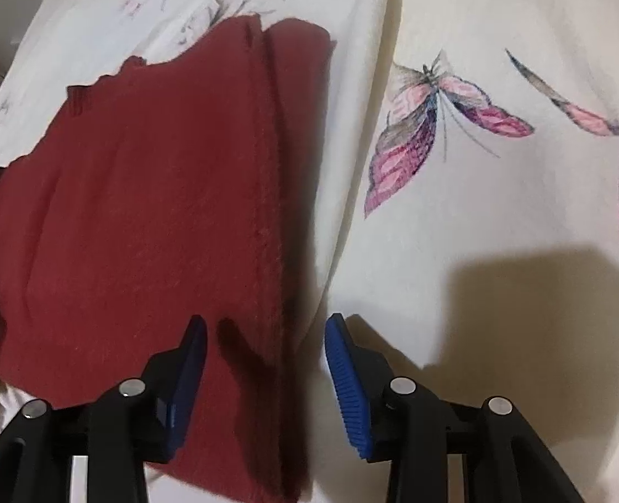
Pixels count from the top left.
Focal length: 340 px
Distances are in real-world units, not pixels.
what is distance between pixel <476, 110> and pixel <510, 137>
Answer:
The distance is about 0.020 m.
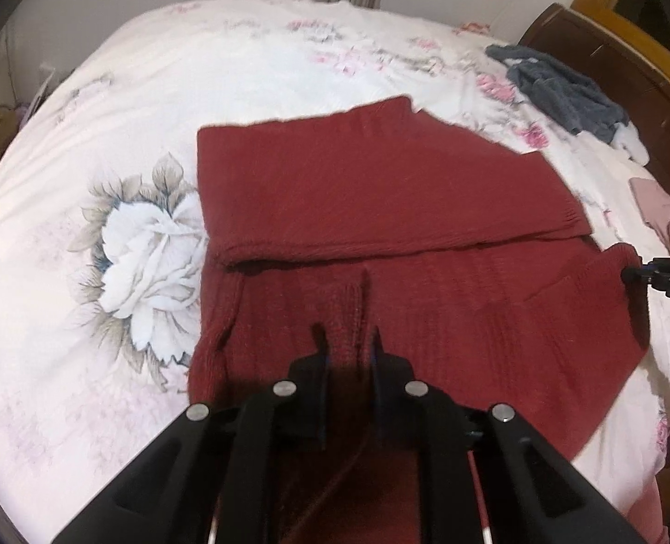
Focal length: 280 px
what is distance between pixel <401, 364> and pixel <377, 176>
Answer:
The distance is about 0.198 m.
